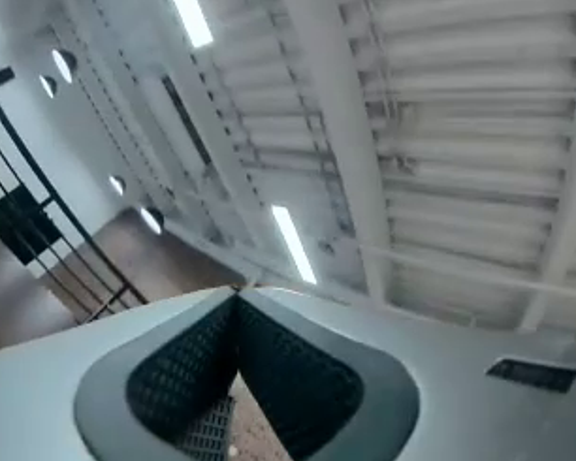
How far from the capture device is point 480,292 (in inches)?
115.85

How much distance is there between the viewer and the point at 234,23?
6.719 ft

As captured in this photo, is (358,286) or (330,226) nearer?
(330,226)

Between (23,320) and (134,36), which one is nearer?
(23,320)

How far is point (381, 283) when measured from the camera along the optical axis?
10.799ft

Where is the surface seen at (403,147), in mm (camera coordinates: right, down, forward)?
(959, -626, 2208)

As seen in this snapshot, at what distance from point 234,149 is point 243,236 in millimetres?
1871

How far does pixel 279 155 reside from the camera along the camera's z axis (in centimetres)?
314.0

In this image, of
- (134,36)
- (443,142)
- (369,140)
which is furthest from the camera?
(134,36)

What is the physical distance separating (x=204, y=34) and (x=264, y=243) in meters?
3.238

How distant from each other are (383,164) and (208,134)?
206.2cm

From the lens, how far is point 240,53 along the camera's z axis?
2.301m

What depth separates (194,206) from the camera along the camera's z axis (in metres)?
5.307

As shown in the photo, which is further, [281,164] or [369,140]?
[281,164]

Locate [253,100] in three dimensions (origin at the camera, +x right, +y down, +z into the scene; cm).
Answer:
(-34.0, -133.9, 270.2)

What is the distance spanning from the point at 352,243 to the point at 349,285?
56.07 inches

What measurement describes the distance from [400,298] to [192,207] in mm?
3814

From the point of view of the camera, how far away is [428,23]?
1.381 m

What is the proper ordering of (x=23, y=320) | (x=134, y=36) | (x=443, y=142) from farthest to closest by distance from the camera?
(x=134, y=36), (x=443, y=142), (x=23, y=320)

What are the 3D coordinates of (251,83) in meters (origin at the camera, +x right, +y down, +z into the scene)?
(-0.338, -1.450, 2.528)

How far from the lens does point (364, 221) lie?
2597 millimetres

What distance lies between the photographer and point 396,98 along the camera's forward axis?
1.910 m

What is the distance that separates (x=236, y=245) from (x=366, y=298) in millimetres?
2504
